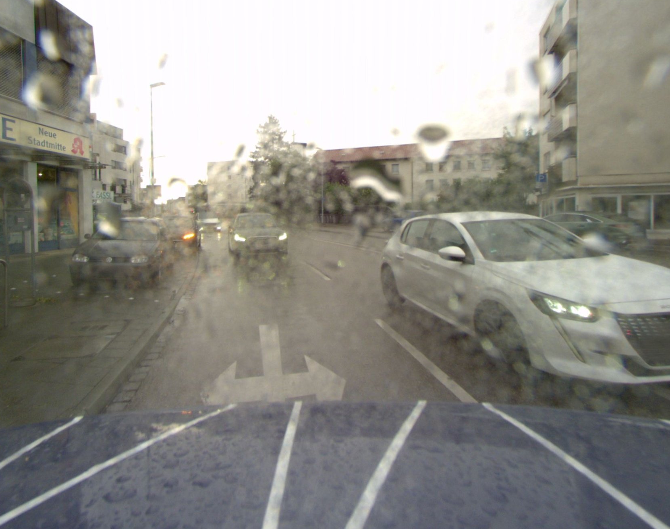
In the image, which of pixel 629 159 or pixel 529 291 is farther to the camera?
pixel 629 159

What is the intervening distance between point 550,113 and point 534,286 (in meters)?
27.2

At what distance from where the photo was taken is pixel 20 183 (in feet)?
34.9

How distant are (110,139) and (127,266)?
6032 cm

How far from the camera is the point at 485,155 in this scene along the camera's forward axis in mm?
52329

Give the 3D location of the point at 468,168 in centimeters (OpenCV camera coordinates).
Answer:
(1879, -1382, 5313)

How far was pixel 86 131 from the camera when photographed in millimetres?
12920

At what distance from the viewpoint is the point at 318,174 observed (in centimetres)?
5014

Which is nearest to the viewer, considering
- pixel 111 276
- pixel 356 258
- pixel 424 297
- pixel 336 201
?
pixel 424 297

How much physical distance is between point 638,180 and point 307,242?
16185mm

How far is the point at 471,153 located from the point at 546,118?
2720 centimetres

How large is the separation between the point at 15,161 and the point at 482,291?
44.4 ft

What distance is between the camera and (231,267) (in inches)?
434

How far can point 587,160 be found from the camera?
1913 centimetres

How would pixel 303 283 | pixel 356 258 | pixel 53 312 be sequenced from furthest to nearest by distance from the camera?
pixel 356 258
pixel 303 283
pixel 53 312

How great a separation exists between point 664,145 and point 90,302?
940 inches

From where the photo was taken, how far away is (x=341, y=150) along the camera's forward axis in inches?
2395

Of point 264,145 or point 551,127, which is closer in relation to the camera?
point 551,127

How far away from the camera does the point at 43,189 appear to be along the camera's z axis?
518 inches

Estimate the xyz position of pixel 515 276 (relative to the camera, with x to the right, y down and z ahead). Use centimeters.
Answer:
(165, 9, 365)

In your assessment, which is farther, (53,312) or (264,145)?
(264,145)

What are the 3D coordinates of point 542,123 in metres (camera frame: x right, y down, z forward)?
(14.88, -10.26, 27.07)

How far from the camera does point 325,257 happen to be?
12758mm
